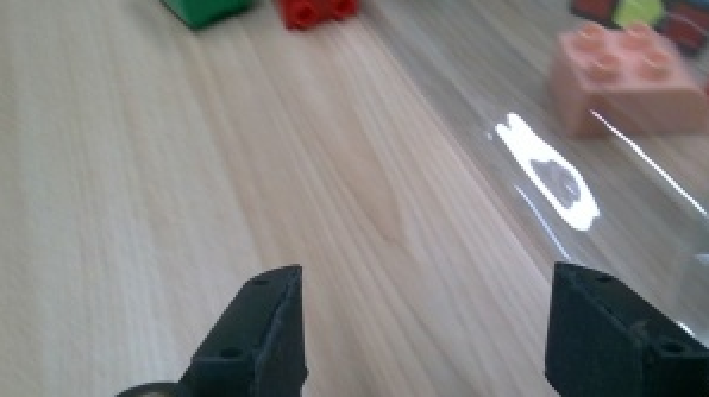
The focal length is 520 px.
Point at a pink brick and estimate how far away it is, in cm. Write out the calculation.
Position in the image: (626, 77)
Endpoints: (628, 30), (631, 132)
Size in pixels = √((631 − 628)² + (132 − 30)²) = 102 px
Physical size ≈ 3.3 cm
Distance = focal length × physical size ÷ size in pixels = 520 × 3.3 ÷ 102 = 16.8 cm
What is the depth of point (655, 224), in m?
0.155
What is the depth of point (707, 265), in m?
0.146
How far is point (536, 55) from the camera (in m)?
0.199
